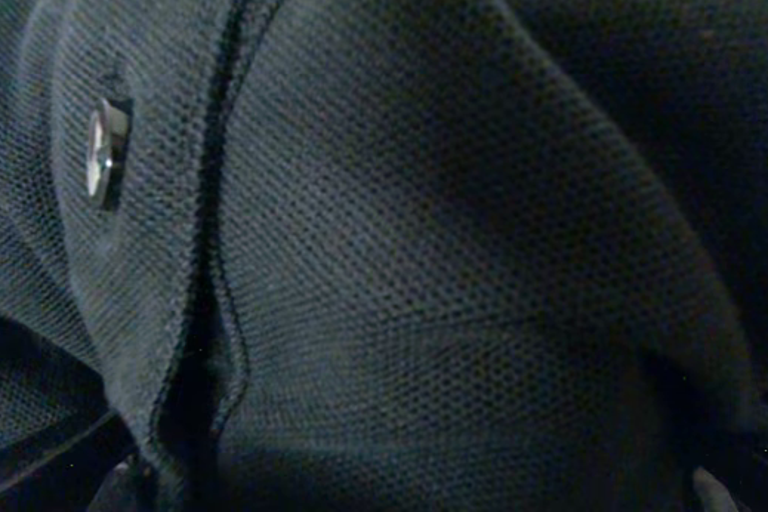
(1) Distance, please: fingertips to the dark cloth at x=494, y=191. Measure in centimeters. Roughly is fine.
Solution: roughly 6 centimeters
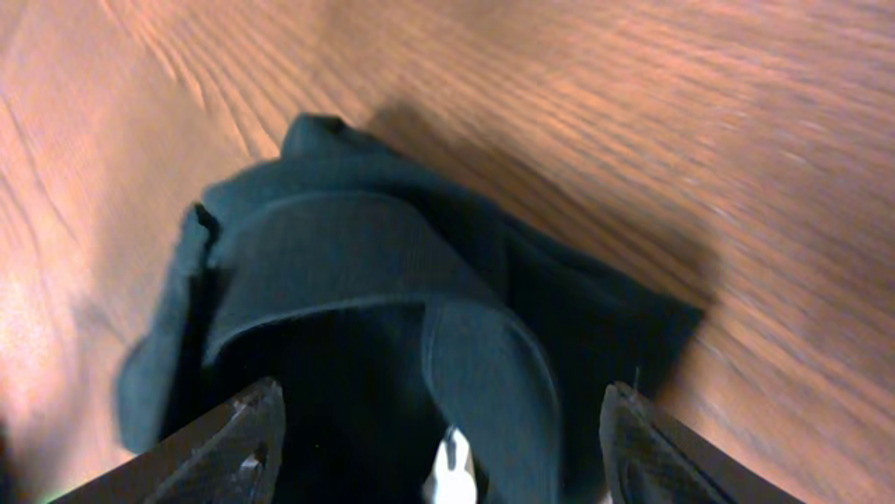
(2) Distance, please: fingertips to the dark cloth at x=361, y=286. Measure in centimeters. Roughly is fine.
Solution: roughly 5 centimeters
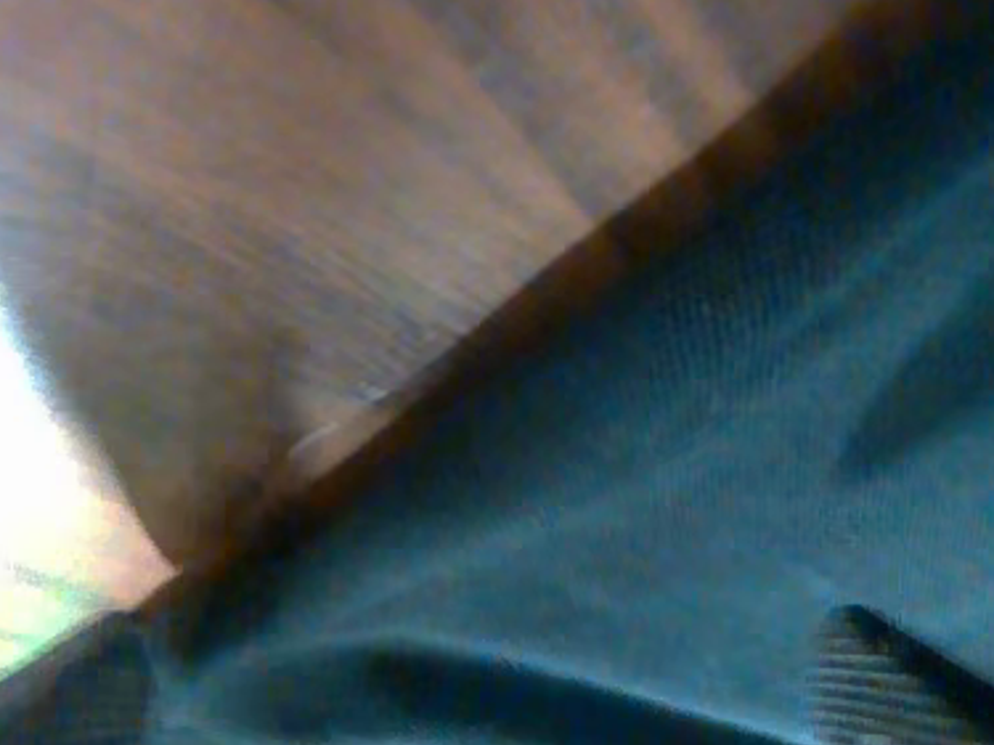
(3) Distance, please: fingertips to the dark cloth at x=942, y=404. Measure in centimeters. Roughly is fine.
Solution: roughly 6 centimeters
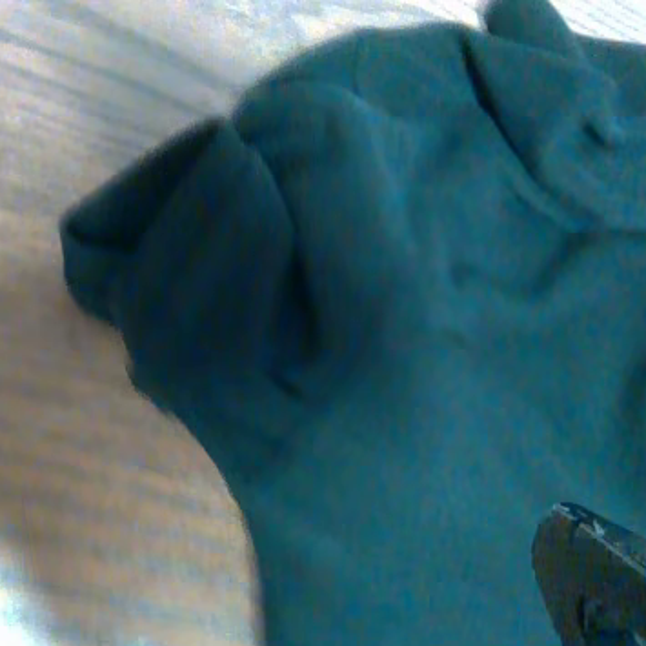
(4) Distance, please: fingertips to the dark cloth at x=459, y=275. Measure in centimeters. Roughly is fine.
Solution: roughly 17 centimeters
